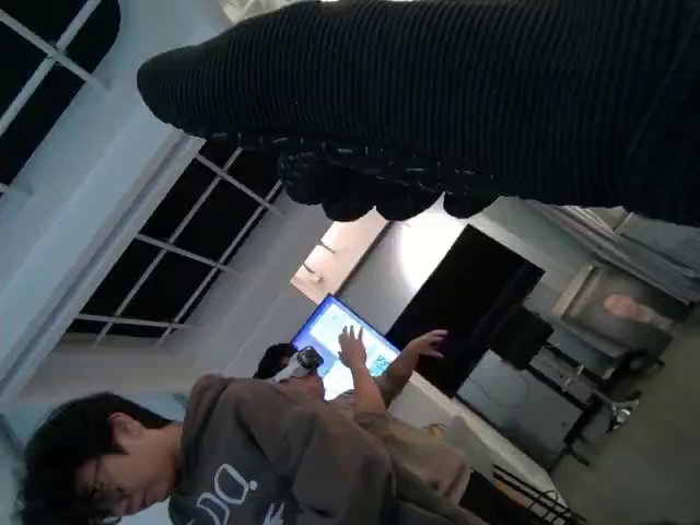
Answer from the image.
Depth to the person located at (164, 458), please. 70.9 cm.
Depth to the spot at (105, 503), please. 64.5 cm.
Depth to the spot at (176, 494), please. 71.1 cm.
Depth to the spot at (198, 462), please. 70.1 cm.
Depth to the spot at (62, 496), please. 62.2 cm.
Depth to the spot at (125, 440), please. 68.6 cm.
